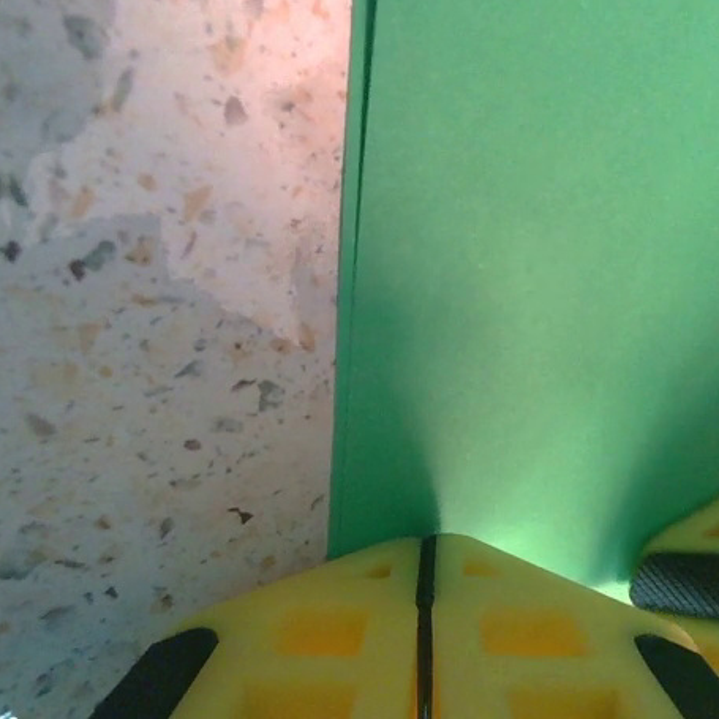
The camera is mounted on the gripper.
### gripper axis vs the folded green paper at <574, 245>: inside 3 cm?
no

